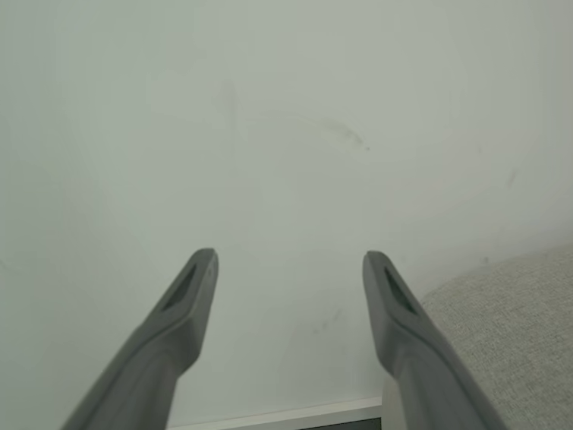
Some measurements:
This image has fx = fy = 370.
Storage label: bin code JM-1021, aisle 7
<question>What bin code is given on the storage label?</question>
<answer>The bin code is JM-1021.</answer>
<question>From where this photo was taken, how far away is the baseboard at 266,428 in millimetres?</question>
<answer>~509 mm</answer>
<question>The spot at pixel 463,235 is how far from the camera in millimetres?</question>
<answer>~401 mm</answer>
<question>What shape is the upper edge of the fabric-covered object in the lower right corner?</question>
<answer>Curved and rounded</answer>
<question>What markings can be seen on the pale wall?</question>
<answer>Faint dark scuffs and smudges</answer>
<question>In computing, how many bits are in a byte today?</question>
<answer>Eight bits</answer>
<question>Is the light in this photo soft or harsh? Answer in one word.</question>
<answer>Soft</answer>
